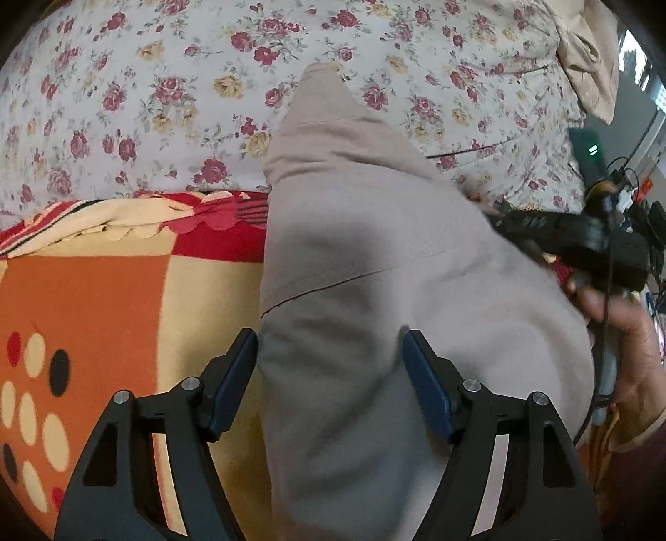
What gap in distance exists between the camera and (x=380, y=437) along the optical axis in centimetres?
8.6

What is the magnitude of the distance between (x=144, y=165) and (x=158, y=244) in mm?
81

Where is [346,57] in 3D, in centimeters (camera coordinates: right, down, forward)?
(1.7, -21.4, 18.8)

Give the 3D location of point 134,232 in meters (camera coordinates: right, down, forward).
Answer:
(-0.179, -0.037, 0.184)

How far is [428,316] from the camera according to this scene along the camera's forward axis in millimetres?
123

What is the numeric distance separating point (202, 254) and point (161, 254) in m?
0.037

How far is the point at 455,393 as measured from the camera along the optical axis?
71 millimetres

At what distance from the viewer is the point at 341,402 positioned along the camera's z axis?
97 mm

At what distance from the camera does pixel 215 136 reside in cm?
18.9

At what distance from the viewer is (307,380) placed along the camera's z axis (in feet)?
0.340

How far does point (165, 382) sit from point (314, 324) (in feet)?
0.314

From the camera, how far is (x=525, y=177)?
1.048 ft

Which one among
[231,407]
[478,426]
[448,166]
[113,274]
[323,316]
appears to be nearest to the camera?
[478,426]

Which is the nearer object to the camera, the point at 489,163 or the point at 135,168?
the point at 135,168

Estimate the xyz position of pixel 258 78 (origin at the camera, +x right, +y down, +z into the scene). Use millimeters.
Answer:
(-63, -173, 174)

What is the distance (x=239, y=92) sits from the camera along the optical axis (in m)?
0.174

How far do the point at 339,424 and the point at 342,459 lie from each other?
0.62 inches

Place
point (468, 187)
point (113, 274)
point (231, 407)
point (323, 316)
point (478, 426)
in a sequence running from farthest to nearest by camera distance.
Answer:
point (468, 187) → point (113, 274) → point (323, 316) → point (231, 407) → point (478, 426)

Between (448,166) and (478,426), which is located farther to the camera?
(448,166)

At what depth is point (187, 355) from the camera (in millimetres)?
129

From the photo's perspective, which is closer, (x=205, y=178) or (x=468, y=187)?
(x=205, y=178)

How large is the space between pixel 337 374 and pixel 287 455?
0.044 metres

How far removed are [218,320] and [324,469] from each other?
10.8 cm
